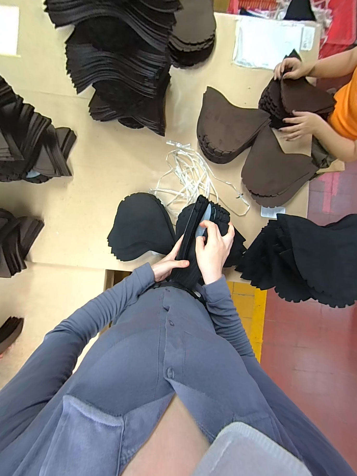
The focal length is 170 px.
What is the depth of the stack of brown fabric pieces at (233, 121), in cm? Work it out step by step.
Endpoints: (203, 95), (268, 125)
Actual size ≈ 29.1 cm
Size in the image = √((268 − 203)² + (125 − 95)²) = 72 px
Depth = focal length × actual size / size in the image = 170 × 29.1 / 72 = 68.7 cm
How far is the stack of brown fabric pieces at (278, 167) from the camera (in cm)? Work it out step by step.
Endpoints: (256, 138), (311, 179)
Actual size ≈ 28.4 cm
Size in the image = √((311 − 256)² + (179 − 138)²) = 69 px
Depth = focal length × actual size / size in the image = 170 × 28.4 / 69 = 70.0 cm
